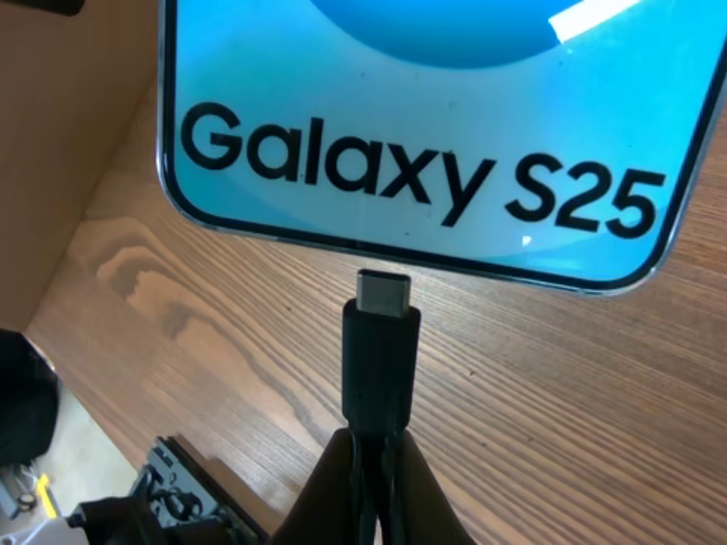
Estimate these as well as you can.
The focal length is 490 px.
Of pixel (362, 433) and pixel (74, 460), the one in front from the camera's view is pixel (362, 433).
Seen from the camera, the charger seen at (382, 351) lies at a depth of nine centimetres.
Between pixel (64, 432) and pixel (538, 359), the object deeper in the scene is pixel (64, 432).
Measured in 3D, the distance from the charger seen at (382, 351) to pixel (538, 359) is thirty-one centimetres.
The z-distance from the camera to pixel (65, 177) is seventy-three centimetres.
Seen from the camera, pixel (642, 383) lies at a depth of thirty-two centimetres.
